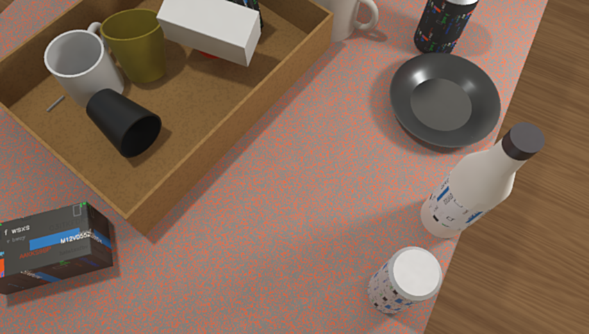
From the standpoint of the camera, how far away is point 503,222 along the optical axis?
4.050ft

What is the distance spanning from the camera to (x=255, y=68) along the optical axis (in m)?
0.688

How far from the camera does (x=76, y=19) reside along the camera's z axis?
2.151ft

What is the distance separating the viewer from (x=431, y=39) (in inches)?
26.30

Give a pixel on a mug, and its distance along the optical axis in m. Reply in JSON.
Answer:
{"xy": [80, 58], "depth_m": 0.656}

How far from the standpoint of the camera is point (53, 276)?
536 millimetres

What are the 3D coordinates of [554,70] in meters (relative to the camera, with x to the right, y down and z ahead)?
(0.847, -0.313, 1.443)

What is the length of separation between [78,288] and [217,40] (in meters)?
0.360

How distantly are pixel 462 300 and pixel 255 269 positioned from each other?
2.583 feet

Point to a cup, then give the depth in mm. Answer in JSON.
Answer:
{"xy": [120, 118], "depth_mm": 571}

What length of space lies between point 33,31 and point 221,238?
0.468 m

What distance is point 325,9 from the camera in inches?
25.37

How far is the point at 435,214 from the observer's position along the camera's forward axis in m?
0.546

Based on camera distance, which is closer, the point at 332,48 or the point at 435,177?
the point at 435,177

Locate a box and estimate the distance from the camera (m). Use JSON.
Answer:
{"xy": [212, 27], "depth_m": 0.575}

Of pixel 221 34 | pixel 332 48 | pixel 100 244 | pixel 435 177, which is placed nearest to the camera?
pixel 100 244

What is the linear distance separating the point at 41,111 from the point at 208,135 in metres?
0.282

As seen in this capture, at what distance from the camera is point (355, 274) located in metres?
0.566

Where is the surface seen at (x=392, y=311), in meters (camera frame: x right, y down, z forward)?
(0.115, 0.169, 0.521)

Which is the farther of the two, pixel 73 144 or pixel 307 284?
pixel 73 144
